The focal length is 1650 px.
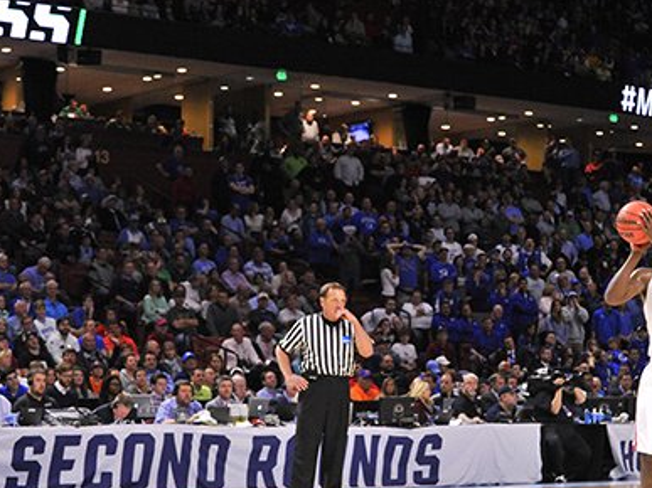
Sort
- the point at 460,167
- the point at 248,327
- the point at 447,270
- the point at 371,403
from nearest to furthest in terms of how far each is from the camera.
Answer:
1. the point at 371,403
2. the point at 248,327
3. the point at 447,270
4. the point at 460,167

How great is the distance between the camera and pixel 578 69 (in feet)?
132

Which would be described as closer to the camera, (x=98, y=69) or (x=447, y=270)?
(x=447, y=270)

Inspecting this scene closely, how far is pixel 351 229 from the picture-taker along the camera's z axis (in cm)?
3043

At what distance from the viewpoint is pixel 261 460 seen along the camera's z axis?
18938 millimetres

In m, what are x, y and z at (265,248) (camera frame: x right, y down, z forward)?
(-1.08, 0.07, 29.45)

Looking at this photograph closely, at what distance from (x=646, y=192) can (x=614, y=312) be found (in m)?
9.33

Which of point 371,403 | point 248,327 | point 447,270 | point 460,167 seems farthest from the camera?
point 460,167

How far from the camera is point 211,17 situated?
113 feet

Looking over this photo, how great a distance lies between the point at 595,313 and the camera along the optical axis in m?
30.2

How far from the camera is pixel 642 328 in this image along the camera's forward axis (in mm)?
30351

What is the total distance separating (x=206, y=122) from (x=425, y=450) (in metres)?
18.5

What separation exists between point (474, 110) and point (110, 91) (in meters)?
9.01

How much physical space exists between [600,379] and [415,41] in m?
13.9

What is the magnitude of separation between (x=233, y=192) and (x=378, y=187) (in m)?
3.89

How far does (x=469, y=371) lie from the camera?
87.8 ft

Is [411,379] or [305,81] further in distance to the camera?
[305,81]

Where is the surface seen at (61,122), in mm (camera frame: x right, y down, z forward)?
(-5026, -2322, 31663)

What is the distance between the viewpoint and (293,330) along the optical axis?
48.5ft

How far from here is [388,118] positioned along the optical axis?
41355 mm

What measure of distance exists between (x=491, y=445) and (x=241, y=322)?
5.42 meters

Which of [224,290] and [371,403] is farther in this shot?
[224,290]

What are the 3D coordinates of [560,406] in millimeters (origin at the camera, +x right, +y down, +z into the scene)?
(3155, 2191, 22191)
